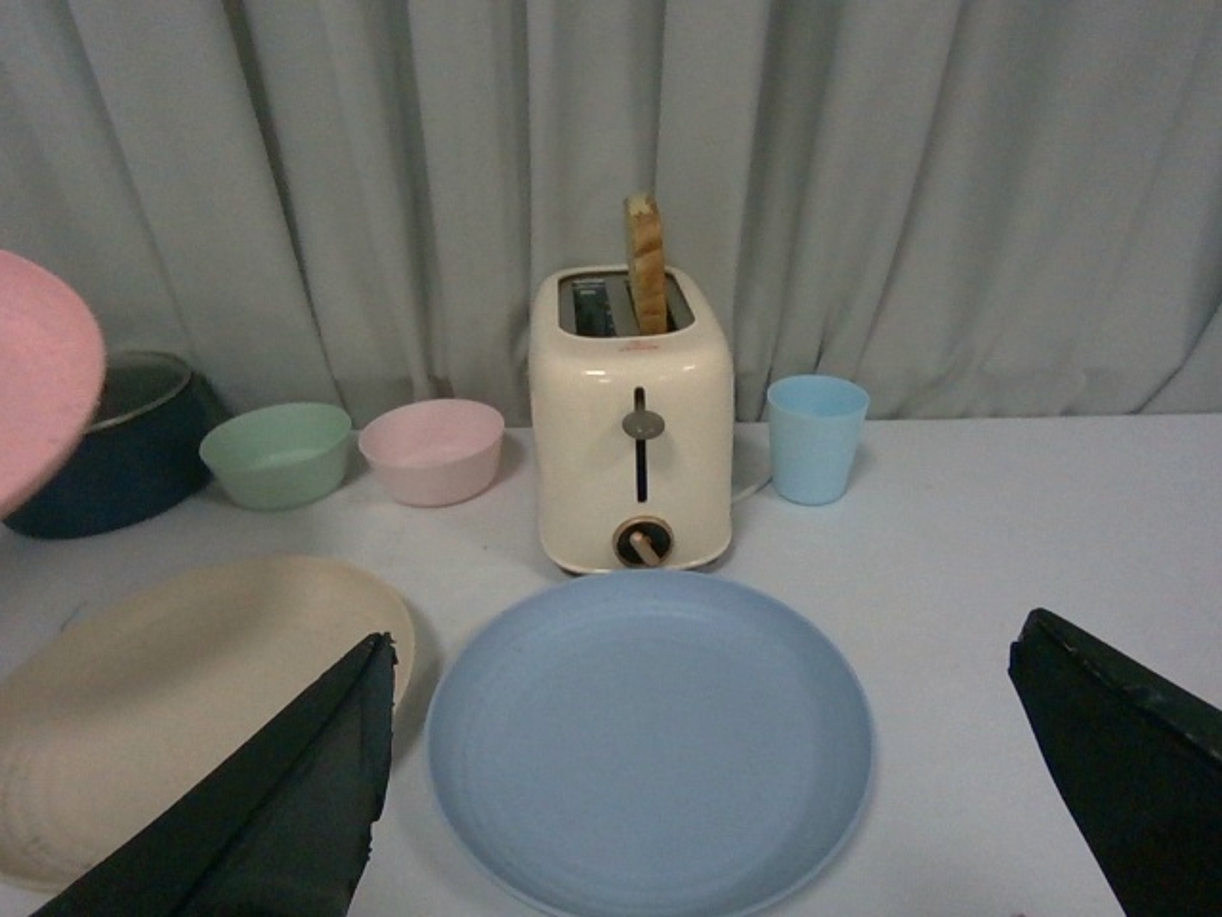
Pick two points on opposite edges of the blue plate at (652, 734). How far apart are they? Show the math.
Physical span ≈ 21.8 cm
Opposite edges: (428, 744), (873, 744)
Span in the image = 873 − 428 = 445 px
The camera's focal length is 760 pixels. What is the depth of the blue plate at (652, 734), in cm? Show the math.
Depth = focal length × physical span ÷ span in the image = 760 × 21.8 ÷ 445 = 37.2 cm
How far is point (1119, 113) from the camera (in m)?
0.547
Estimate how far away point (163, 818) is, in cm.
6.5
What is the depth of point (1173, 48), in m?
0.525
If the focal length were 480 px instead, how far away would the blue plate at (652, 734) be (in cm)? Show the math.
Depth = focal length × physical span ÷ span in the image = 480 × 21.8 ÷ 445 = 23.5 cm
